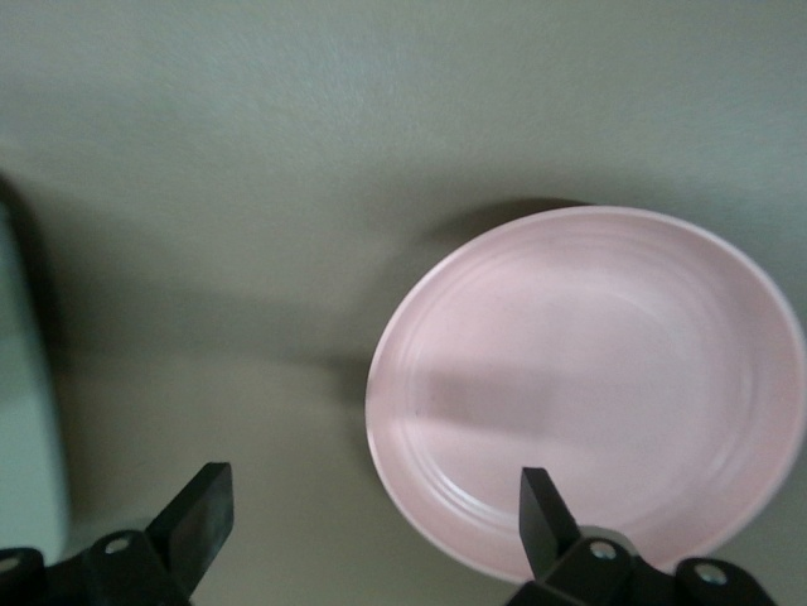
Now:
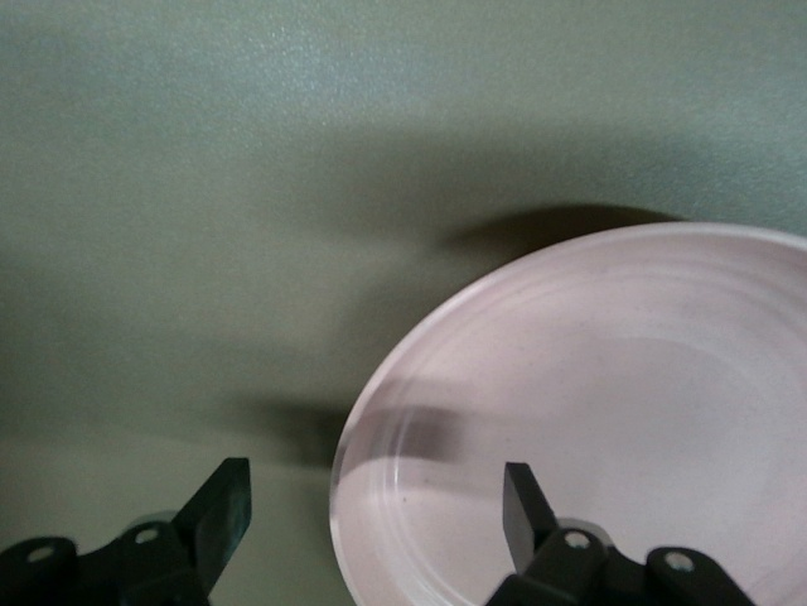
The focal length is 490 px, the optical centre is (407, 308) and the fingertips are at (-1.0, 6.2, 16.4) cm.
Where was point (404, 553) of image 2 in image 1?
[420, 463]
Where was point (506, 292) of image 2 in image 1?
[482, 257]
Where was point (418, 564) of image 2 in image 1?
[432, 471]
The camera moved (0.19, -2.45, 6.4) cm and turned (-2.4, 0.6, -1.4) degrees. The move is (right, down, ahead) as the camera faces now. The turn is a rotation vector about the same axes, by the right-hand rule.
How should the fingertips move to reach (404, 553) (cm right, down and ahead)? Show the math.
In image 1: (420, 463)
Lens distortion: small
Corrected for the turn = (420, 463) rotated by (2.4, -0.6, 1.4) degrees = (411, 441)
Shift in y = 441 - 553 = -112 px
Pixels from centre = 441 - 308 = 133 px
Depth = (focal length * move down - pixels from centre * move ahead) / shift = (490 * (-2.45) - 133 * 6.4) / (-112) = (-1200.5 - 851.2) / (-112) = -2051.7 / (-112) = 18.3 cm
Right of the camera = (x - centre x) * depth / focal length = (404 - 407) * 18.3 / 490 = -0.1 cm
Down from the camera = (y - centre y) * depth / focal length = (553 - 308) * 18.3 / 490 = 9.2 cm
From the fingertips = (right, down, depth) - fingertips = (-0.1, 9.2, 18.3) - (-1.0, 6.2, 16.4) = (0.9, 3.0, 1.9) cm
If I closed now, would that point be between the fingertips? no
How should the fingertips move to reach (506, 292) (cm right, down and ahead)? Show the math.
In image 1: (482, 257)
Lens distortion: small
Corrected for the turn = (482, 257) rotated by (2.4, -0.6, 1.4) degrees = (479, 238)
Shift in y = 238 - 292 = -54 px
Pixels from centre = 238 - 308 = -70 px
Depth = (focal length * move down - pixels from centre * move ahead) / shift = (490 * (-2.45) - (-70) * 6.4) / (-54) = (-1200.5 - (-448)) / (-54) = -752.5 / (-54) = 13.9 cm
Right of the camera = (x - centre x) * depth / focal length = (506 - 407) * 13.9 / 490 = 2.8 cm
Down from the camera = (y - centre y) * depth / focal length = (292 - 308) * 13.9 / 490 = -0.5 cm
From the fingertips = (right, down, depth) - fingertips = (2.8, -0.5, 13.9) - (-1.0, 6.2, 16.4) = (3.8, -6.7, -2.5) cm
If I closed now, would that point be between the fingertips? no
